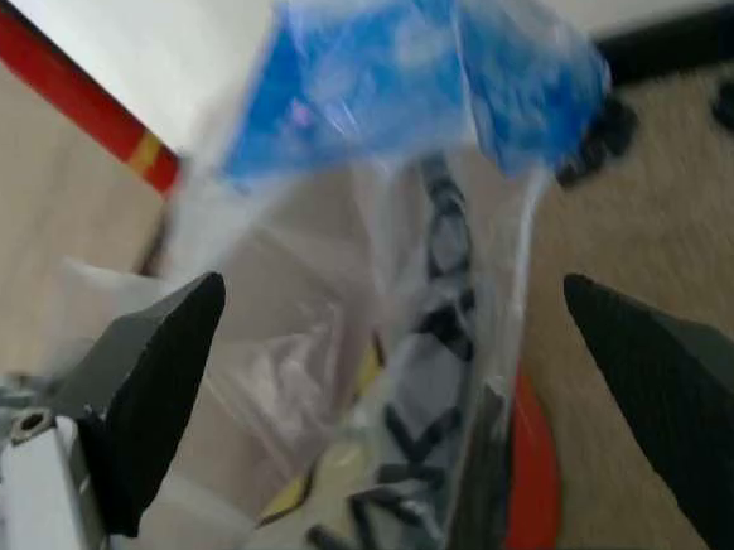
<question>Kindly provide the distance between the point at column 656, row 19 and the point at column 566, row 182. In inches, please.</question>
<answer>about 5 inches</answer>
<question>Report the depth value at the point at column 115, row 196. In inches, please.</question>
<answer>about 44 inches</answer>
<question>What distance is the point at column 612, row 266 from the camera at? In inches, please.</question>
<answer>about 14 inches</answer>
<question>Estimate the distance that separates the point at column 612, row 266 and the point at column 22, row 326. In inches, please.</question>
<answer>about 59 inches</answer>
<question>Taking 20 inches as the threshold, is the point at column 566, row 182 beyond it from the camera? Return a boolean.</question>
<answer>false</answer>
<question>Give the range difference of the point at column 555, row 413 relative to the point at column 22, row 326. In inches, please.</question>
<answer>about -33 inches</answer>
